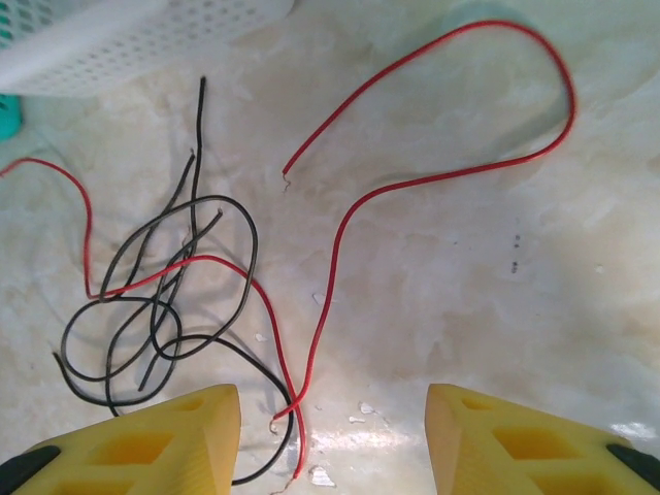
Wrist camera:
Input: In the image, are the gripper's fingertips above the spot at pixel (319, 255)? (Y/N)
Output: N.
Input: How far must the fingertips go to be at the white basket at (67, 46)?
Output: 20.5 centimeters away.
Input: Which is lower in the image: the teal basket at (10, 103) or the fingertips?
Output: The fingertips are lower in the image.
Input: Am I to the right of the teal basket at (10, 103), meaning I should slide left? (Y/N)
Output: Y
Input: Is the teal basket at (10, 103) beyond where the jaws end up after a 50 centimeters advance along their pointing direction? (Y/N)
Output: N
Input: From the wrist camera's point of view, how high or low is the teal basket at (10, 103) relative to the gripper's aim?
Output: Roughly 3.8 centimeters up.
